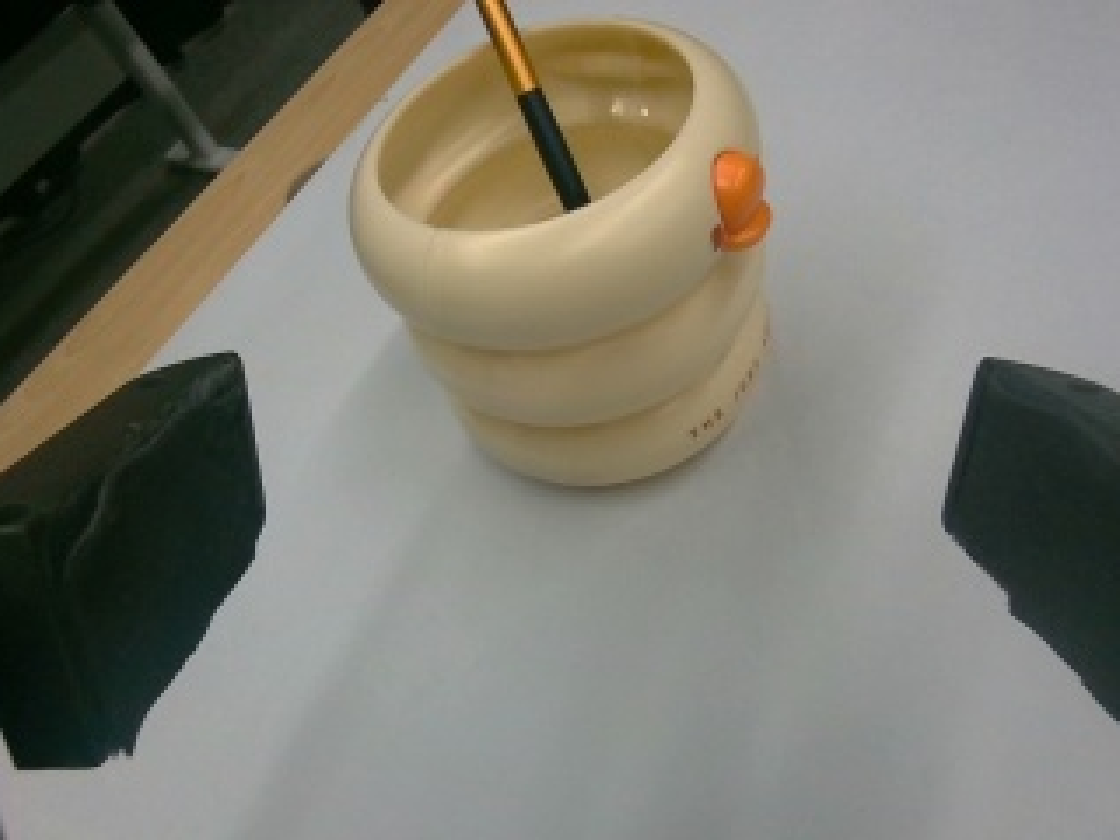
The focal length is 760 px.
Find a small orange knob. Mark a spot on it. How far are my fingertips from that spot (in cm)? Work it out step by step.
Where the fingertips would meet: at (617, 434), depth ≈ 11.2 cm
Small orange knob: at (743, 229), depth ≈ 16.7 cm
Ahead = object depth - fingertip depth = 16.7 - 11.2 = 5.5 cm
Right of the fingertips ≈ 3.3 cm
Down from the fingertips ≈ -4.4 cm
Distance = √(ahead² + right² + down²) = √(5.5² + 3.3² + (-4.4)²) = 7.8 cm
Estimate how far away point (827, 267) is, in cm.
26.1
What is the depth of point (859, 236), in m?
0.265
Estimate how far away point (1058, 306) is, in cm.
22.9
